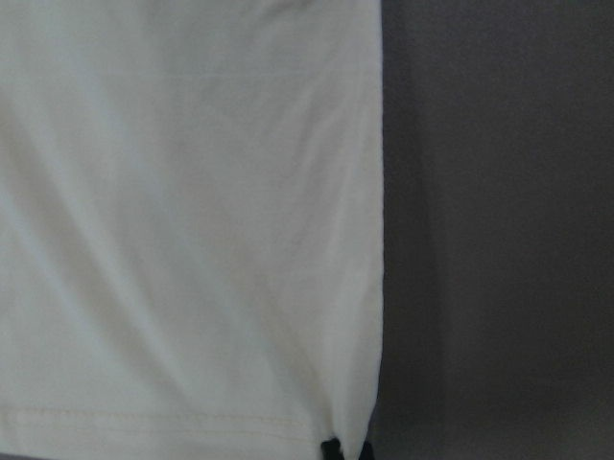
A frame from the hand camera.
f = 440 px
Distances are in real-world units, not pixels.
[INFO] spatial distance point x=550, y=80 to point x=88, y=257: 16.1 centimeters
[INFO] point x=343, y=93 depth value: 13.9 centimeters
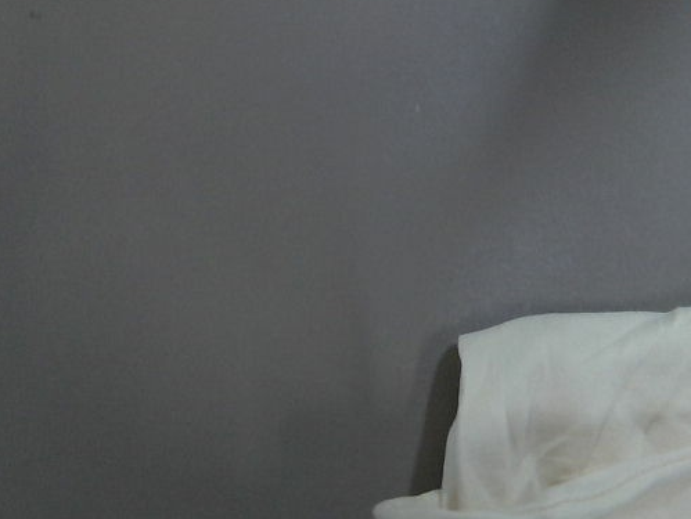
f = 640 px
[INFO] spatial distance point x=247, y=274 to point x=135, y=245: 3.7 centimeters
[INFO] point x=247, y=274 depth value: 21.2 centimeters
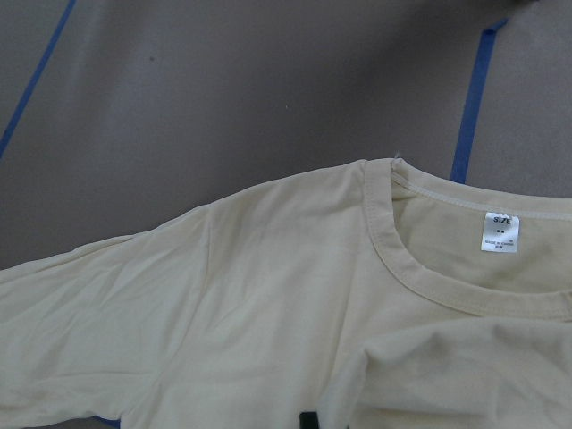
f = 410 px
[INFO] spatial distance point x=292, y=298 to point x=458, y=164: 14.8 centimeters
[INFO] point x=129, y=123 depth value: 36.2 centimeters
